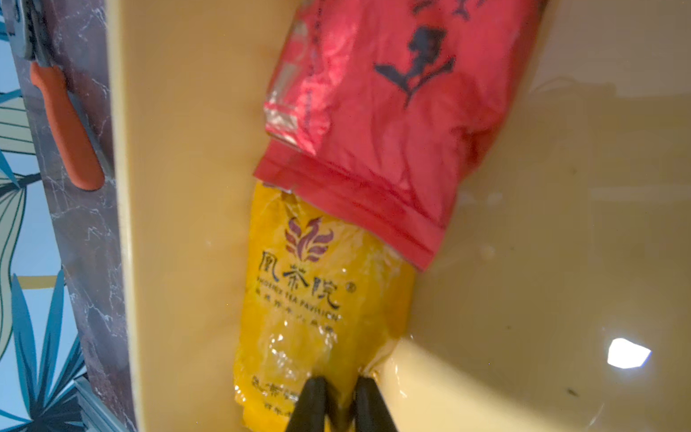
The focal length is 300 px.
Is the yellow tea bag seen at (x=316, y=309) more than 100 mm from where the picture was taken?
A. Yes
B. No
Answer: B
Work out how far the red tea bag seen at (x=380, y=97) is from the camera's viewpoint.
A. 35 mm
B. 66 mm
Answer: B
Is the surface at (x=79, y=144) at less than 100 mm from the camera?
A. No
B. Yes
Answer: A
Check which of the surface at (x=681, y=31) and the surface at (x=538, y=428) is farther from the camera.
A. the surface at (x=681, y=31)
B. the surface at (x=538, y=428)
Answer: B
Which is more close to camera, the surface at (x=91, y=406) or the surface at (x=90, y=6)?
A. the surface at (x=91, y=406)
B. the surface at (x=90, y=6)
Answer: B
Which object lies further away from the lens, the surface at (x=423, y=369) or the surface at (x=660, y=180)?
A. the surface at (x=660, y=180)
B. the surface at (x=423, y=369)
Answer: B
